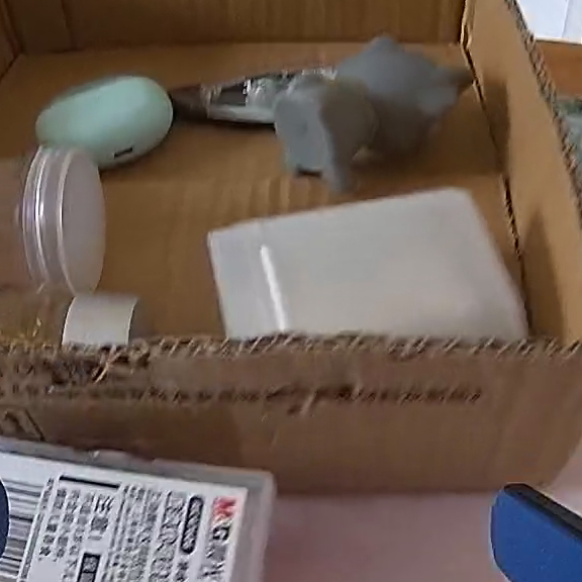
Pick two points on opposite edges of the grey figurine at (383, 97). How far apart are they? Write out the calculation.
Real size ≈ 6.9 cm
Edge pixels: (285, 157), (437, 65)
Apparent size = sqrt((437 - 285)^2 + (157 - 65)^2) = 178 px
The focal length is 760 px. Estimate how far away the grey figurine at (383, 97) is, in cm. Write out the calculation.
Distance from the camera = focal length * real size / apparent size = 760 * 6.9 / 178 = 29.5 cm
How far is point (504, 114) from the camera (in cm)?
28.5
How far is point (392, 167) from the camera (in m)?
0.29
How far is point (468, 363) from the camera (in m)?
0.17
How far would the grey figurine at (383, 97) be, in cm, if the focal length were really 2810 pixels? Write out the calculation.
Distance from the camera = focal length * real size / apparent size = 2810 * 6.9 / 178 = 108.9 cm
